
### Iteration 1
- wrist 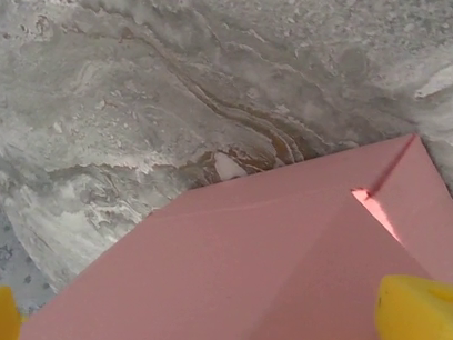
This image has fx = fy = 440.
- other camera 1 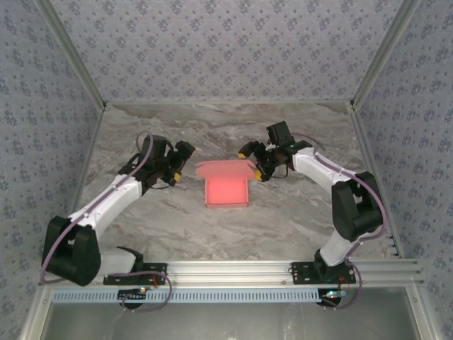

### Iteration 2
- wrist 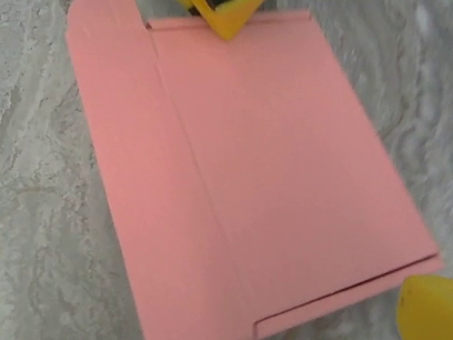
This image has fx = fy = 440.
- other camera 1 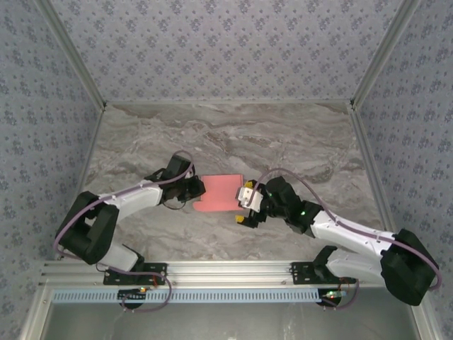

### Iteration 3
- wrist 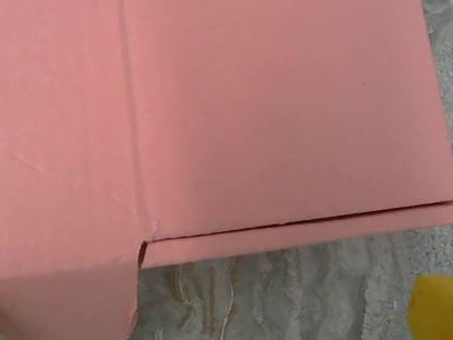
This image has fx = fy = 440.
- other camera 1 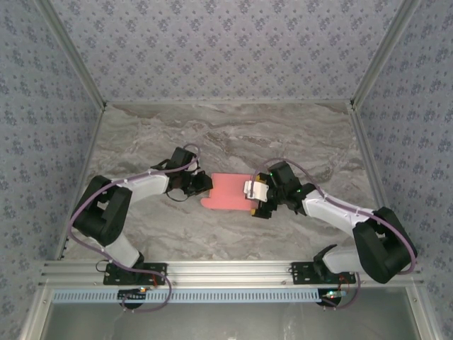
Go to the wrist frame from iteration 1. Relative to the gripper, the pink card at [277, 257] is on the right.
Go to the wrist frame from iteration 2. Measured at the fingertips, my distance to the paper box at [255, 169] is 102 mm.
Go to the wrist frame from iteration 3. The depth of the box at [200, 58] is 105 mm.
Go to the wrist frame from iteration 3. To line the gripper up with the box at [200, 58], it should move 2 mm to the right and 44 mm up.
